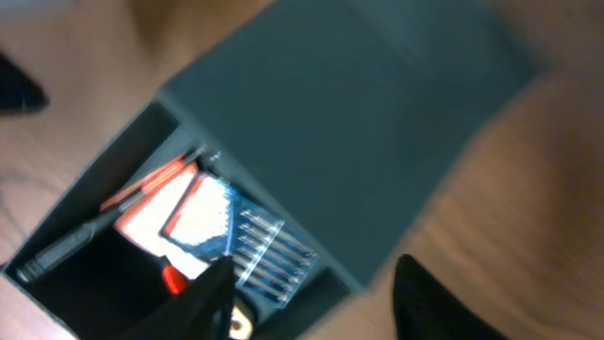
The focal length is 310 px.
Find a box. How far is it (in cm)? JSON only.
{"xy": [336, 104], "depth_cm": 23.2}
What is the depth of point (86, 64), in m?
0.276
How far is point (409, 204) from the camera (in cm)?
23.7
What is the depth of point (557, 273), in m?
0.292
